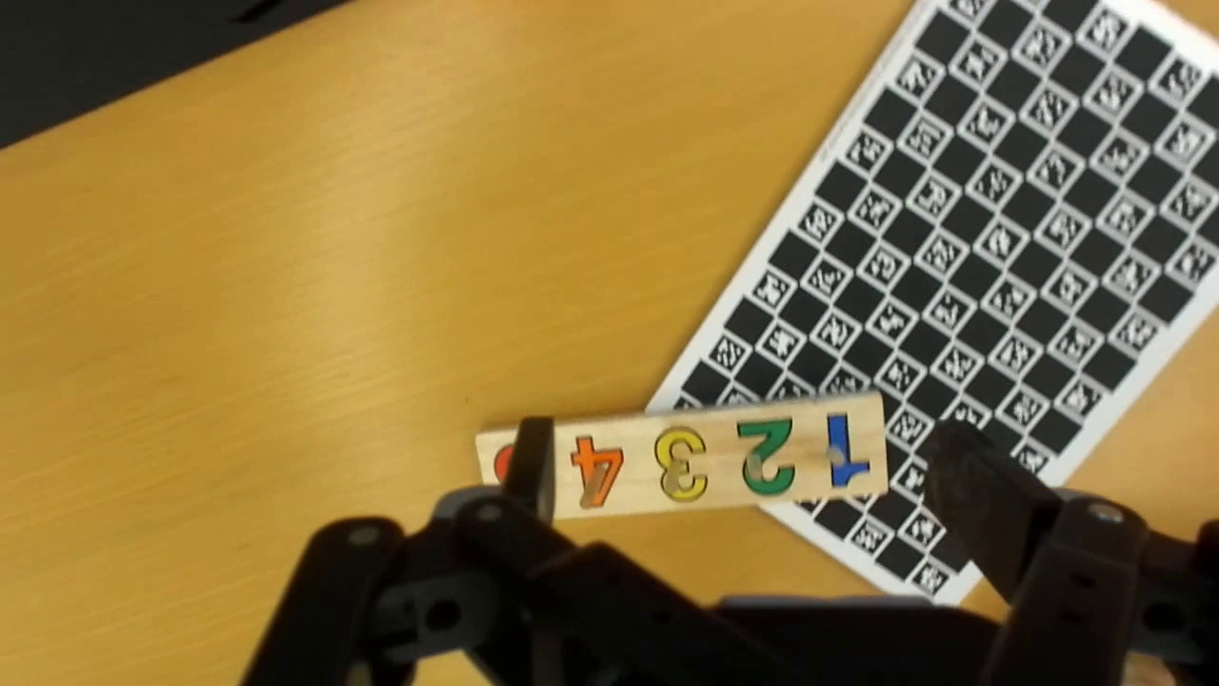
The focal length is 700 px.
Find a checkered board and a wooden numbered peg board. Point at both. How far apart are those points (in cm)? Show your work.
Checkered board: pixel (975, 277), depth ≈ 35.0 cm
Wooden numbered peg board: pixel (789, 451), depth ≈ 36.2 cm
Gap in the image plane ≈ 12.6 cm
Depth gap = 36.2 - 35.0 = 1.2 cm
Total distance = sqrt(gap in the image plane^2 + depth gap^2) = sqrt(12.6^2 + 1.2^2) = 12.7 cm
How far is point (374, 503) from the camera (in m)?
0.410
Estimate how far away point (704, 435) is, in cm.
36.6
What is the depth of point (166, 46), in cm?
35.7
